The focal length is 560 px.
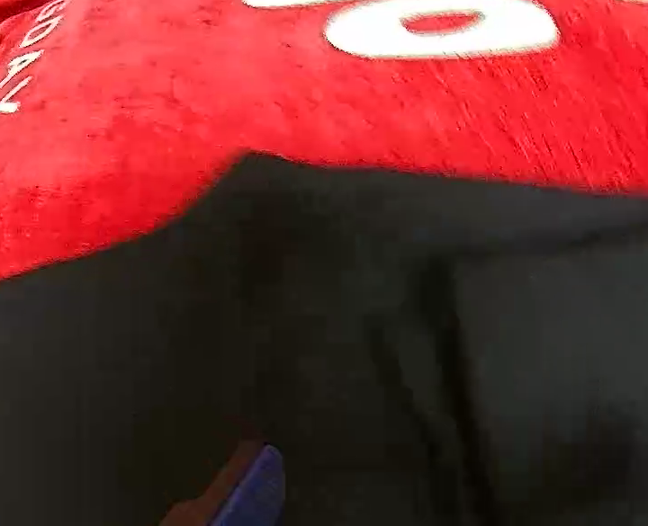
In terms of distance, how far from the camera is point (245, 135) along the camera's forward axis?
23.7 centimetres

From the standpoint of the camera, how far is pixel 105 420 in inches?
6.30

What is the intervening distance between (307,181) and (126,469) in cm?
10.7

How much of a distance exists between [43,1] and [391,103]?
12.27 inches

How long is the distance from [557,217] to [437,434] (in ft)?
0.267

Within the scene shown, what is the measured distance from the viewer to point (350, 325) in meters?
0.166

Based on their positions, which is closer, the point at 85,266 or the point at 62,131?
the point at 85,266

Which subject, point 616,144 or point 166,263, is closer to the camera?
point 166,263

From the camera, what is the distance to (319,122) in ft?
0.770

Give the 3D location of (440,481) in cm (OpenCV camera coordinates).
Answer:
(3.1, 6.1, 14.5)

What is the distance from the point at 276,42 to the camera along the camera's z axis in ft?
0.889

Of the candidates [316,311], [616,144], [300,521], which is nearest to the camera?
[300,521]

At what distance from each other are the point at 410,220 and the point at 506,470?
0.082 metres

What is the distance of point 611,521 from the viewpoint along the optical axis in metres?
0.126

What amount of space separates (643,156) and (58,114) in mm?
291

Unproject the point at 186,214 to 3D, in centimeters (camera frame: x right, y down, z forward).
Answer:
(-4.8, -1.7, 18.7)

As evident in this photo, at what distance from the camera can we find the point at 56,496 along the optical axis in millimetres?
151

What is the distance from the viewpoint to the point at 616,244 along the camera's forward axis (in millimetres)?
161

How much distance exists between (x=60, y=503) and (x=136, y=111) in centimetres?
17.9

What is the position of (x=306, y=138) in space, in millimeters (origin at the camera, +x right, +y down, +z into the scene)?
(-9, -52, 231)

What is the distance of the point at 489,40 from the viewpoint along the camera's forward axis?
255mm

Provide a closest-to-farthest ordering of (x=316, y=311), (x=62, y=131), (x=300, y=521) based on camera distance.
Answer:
(x=300, y=521), (x=316, y=311), (x=62, y=131)

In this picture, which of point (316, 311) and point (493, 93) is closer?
point (316, 311)
